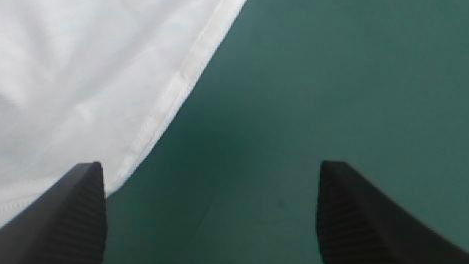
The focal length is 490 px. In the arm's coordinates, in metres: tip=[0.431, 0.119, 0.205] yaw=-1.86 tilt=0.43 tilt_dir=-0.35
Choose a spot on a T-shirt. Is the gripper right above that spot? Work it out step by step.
T-shirt: pixel (35, 51)
Where the gripper would land: (197, 150)
Offset right in the image ≈ -0.077 m
Offset up in the image ≈ 0.045 m
Image right, in the arm's axes = (cos(yaw), sin(yaw)) = (cos(-1.86), sin(-1.86)) = (-0.285, -0.958)
Image up, in the arm's axes = (-sin(yaw), cos(yaw)) = (0.958, -0.285)
Move = offset right × image right + offset up × image up = -0.077 × (-0.285, -0.958) + 0.045 × (0.958, -0.285) = (0.065, 0.061) m
Target = tip + move = (0.431, 0.119) + (0.065, 0.061) = (0.496, 0.180) m
Distance to move = √(0.065² + 0.061²) = 0.089 m
Lined up (within 0.02 m)? 0.089 ≥ 0.02, so no
